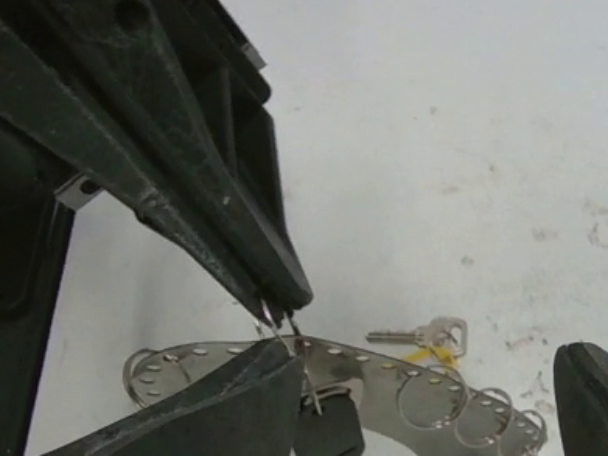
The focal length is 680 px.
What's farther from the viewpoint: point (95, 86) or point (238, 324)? point (238, 324)
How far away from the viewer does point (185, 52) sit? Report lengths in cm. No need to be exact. 21
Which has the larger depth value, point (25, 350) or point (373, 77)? point (373, 77)
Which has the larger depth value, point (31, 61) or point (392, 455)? point (392, 455)
